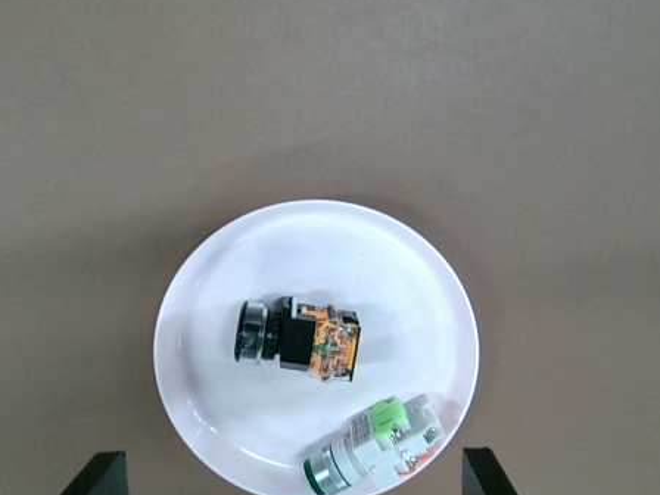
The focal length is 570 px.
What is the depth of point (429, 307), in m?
0.333
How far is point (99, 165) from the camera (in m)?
0.319
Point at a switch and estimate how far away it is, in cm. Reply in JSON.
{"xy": [376, 447], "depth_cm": 31.8}
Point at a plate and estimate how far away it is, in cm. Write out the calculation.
Pixel: (211, 295)
Edge pixels: (153, 353), (479, 353)
Apparent span = 479 - 153 = 326 px
Real span ≈ 18.6 cm
Distance from the camera = focal length × real span / apparent span = 570 × 18.6 / 326 = 32.5 cm
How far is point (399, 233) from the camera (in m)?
0.317
